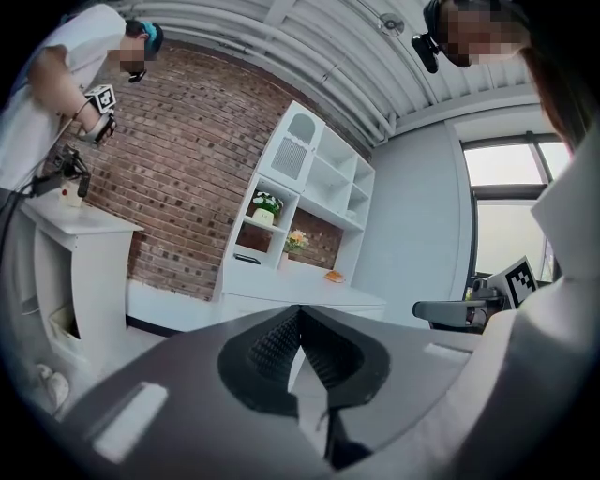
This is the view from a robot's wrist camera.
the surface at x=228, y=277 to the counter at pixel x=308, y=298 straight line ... 31.7 centimeters
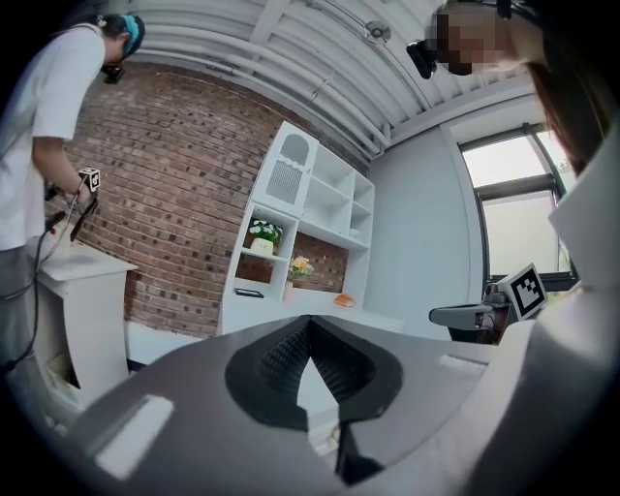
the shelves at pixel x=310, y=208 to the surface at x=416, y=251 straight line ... 104.4 centimeters
